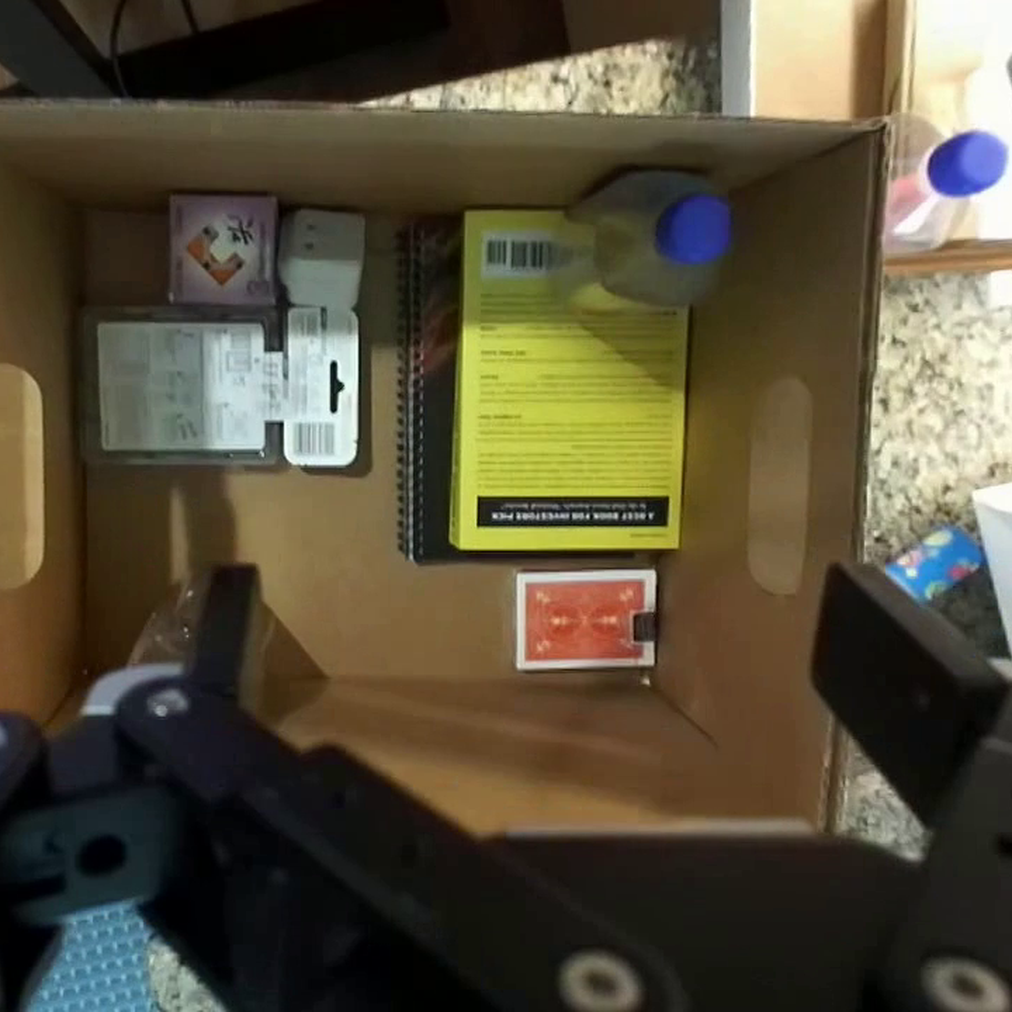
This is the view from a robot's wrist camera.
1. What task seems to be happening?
A gripper seems to be packing items into a box or taking them out.
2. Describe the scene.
An open cardboard box with handle holes sits on a speckled stone surface and holds a yellow book, a spiral-bound item, a blue-capped bottle, a red card pack and several small packages. Dark gripper fingers reach in from the lower part of the view. Another blue-capped bottle and a few other items are outside the box on the right.
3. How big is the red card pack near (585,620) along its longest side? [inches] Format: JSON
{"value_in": 3.6}
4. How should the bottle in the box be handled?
Grip gently, keep it upright.
